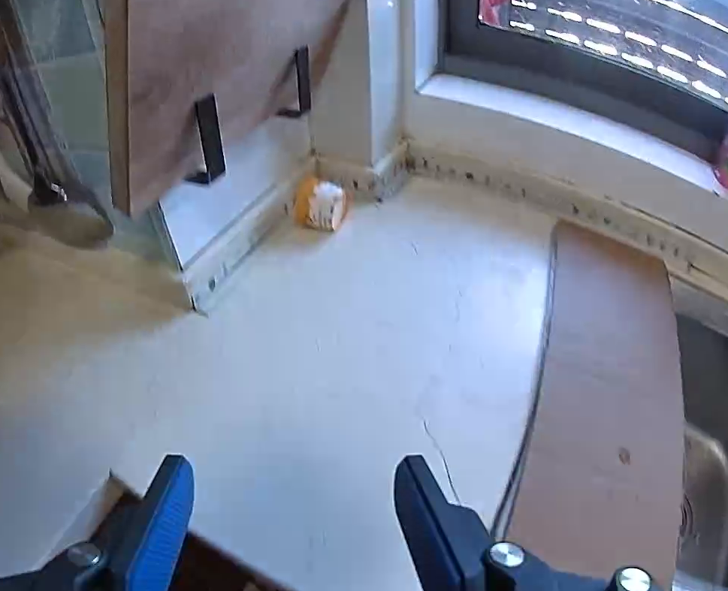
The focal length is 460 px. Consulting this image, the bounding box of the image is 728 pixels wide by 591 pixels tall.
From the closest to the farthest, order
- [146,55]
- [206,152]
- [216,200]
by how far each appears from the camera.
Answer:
[146,55] < [206,152] < [216,200]

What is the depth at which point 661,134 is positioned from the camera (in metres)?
0.553

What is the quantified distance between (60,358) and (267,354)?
22.8cm

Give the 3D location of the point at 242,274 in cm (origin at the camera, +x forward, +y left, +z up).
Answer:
(48.9, 13.2, 2.4)

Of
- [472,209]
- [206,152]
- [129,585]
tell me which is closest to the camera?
[129,585]

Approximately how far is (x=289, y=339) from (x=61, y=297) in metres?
0.298

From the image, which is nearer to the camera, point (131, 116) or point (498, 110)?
point (131, 116)

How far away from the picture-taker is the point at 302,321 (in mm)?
440

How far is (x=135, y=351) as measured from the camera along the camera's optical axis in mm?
411

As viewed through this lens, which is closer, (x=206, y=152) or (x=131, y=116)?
(x=131, y=116)

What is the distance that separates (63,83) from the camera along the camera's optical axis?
12.07 inches

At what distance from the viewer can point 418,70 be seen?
586mm

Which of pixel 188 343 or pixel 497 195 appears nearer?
pixel 188 343

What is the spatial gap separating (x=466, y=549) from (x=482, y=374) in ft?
1.086

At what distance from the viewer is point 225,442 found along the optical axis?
345 millimetres

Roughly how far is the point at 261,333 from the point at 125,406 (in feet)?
0.480

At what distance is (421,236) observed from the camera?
21.18 inches

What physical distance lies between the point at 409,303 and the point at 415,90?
32.0cm

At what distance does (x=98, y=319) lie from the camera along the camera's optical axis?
44.2cm

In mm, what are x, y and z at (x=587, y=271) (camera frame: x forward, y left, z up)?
(492, -262, 33)

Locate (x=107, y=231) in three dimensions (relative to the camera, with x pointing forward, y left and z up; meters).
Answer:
(0.431, 0.269, 0.074)

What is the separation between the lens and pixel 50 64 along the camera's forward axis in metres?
0.295

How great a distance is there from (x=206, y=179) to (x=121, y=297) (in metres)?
0.200
